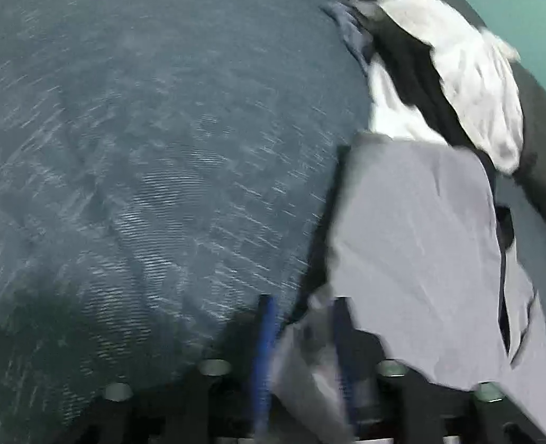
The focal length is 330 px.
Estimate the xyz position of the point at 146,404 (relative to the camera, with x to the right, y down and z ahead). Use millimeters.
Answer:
(-32, 44, 66)

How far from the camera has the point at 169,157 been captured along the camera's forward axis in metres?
0.152

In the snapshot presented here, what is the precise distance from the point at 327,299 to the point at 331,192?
93 mm

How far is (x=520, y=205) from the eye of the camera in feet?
2.073

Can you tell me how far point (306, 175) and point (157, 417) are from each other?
0.167 m

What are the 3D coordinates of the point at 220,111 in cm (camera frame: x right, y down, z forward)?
(-3.2, -6.5, 18.6)

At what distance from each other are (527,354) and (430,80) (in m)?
0.358

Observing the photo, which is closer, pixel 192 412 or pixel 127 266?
pixel 192 412

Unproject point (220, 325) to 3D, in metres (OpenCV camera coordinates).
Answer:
(-0.022, 0.043, 0.131)

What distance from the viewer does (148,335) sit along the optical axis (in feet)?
0.366

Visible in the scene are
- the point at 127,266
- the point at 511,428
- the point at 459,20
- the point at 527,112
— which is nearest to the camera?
the point at 511,428

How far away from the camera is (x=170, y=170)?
14.9cm

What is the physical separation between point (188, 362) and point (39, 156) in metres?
0.105

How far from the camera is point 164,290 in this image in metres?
0.124

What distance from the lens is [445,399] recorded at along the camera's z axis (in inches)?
2.56

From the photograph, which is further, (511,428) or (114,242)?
(114,242)

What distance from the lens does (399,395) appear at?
0.067m

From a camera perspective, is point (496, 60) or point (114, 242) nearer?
point (114, 242)

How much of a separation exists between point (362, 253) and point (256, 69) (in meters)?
0.157

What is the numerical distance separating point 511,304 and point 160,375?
385 millimetres

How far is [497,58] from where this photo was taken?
364 mm

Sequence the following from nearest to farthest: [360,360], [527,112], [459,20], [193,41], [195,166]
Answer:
1. [360,360]
2. [195,166]
3. [193,41]
4. [459,20]
5. [527,112]

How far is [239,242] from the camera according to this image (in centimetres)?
15.5
